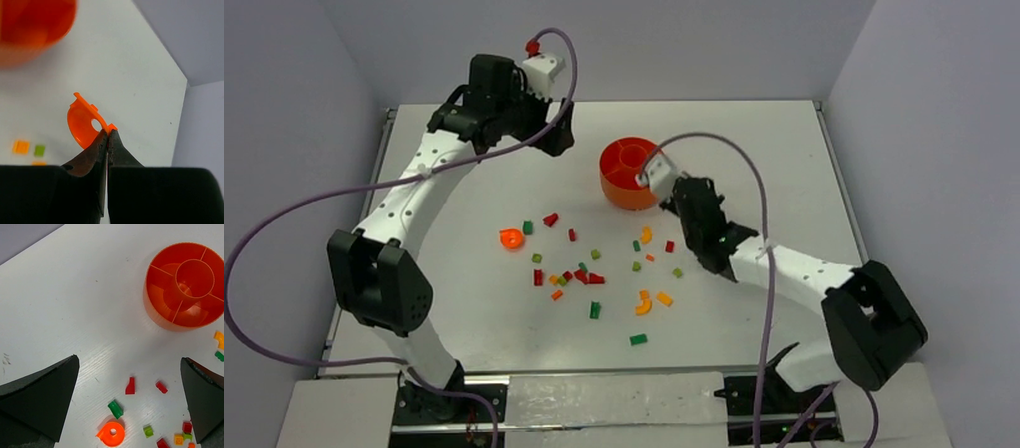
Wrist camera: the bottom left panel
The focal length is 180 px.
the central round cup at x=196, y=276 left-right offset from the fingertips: 10.8 centimetres right
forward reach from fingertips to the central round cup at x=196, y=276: 20.8 centimetres
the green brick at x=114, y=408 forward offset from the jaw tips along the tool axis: 4.0 centimetres
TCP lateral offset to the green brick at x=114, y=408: 3.7 centimetres left
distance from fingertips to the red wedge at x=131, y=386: 23.0 centimetres
